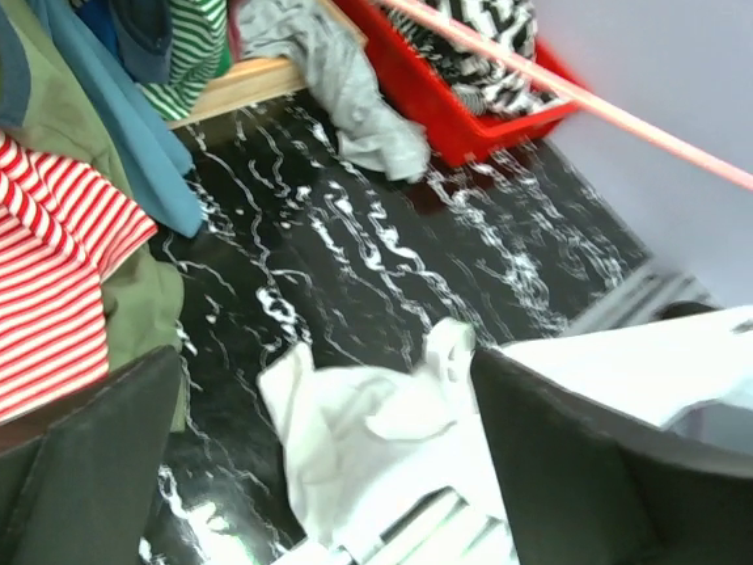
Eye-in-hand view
Distance from the claw tips to the striped cloth at pixel (21, 230) is estimated at 27.8 cm.
